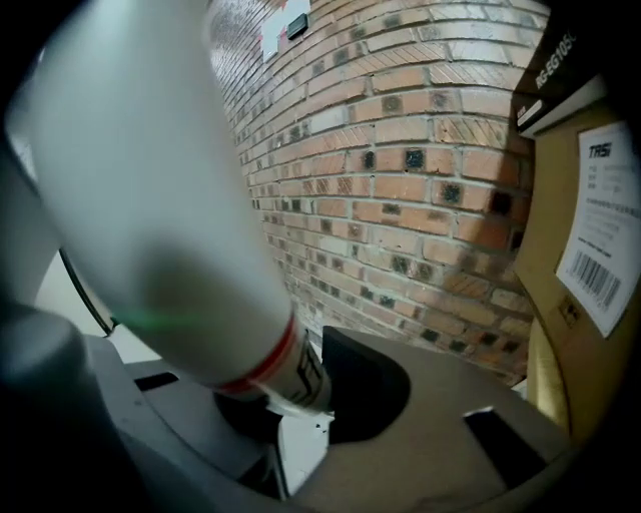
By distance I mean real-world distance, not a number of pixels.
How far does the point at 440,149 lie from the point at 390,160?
100 mm

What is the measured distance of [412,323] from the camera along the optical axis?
354 mm

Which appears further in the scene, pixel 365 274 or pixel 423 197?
pixel 365 274

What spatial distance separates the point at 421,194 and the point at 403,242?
11.0cm

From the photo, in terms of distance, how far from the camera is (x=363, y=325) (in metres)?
0.49

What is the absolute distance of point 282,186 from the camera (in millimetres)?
522

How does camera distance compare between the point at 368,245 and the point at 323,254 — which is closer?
the point at 368,245

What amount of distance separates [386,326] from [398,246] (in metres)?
0.26

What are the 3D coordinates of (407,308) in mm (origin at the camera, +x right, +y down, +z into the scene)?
(244, 143, 353)

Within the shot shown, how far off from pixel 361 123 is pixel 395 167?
128 millimetres

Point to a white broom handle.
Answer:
(171, 230)

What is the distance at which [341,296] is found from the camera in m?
0.52

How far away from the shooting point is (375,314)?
17.25 inches

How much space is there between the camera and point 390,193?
0.29 metres

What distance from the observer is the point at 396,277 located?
1.146ft

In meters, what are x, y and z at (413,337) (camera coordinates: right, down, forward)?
(0.286, 0.242, 0.364)

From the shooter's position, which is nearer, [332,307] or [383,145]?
[383,145]

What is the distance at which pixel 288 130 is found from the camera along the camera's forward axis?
402mm
